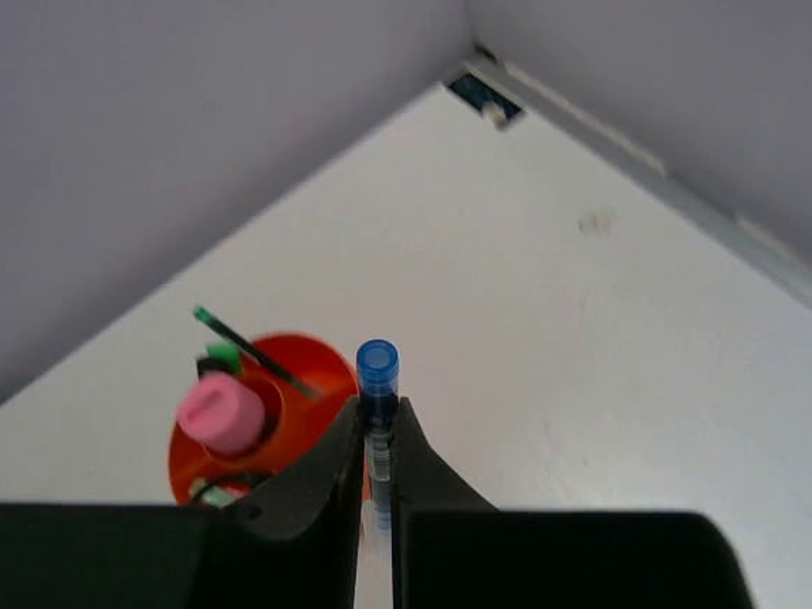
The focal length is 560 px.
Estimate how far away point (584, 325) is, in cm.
44.3
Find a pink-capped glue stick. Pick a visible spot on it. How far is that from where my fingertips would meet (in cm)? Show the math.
Where the fingertips would meet: pixel (379, 411), depth ~ 14.9 cm
Pink-capped glue stick: pixel (222, 412), depth ~ 32.4 cm
Forward = object depth - fingertip depth = 32.4 - 14.9 = 17.5 cm
Right of the fingertips ~ -9.9 cm
Down from the fingertips ~ 2.0 cm
Distance = sqrt(forward**2 + right**2 + down**2) = sqrt(17.5**2 + (-9.9)**2 + 2.0**2) = 20.2 cm
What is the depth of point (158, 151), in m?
0.553
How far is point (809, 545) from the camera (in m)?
0.333
